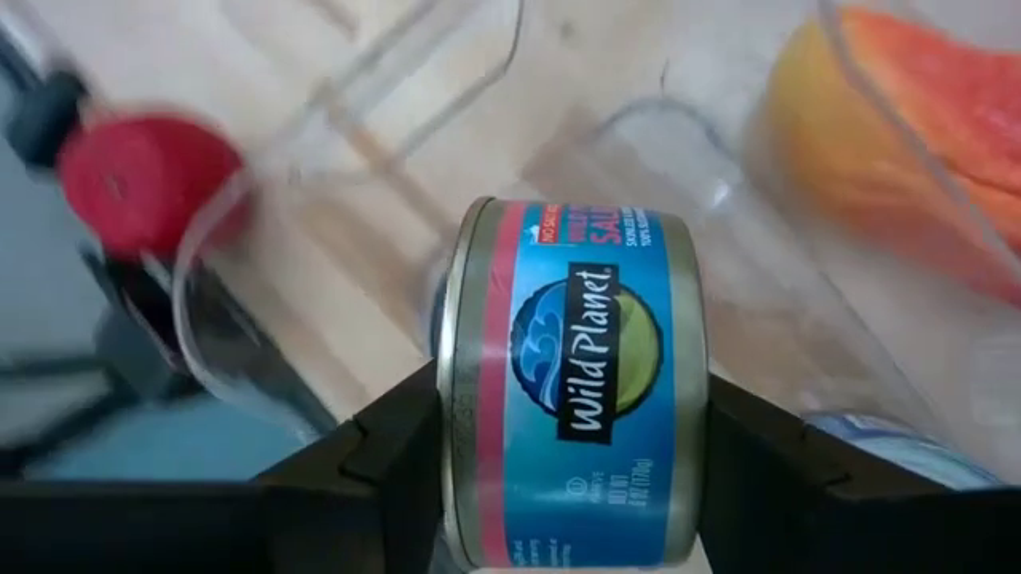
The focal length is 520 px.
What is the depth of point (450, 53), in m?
0.225
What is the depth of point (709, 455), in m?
0.083
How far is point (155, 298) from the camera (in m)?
0.223
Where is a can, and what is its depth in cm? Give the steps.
Location: (571, 357)
Edges: (439, 384), (707, 384)
Size in the image = 707 − 439 = 268 px
True size ≈ 4.4 cm
Distance from the camera = focal length × true size / size in the image = 520 × 4.4 / 268 = 8.5 cm
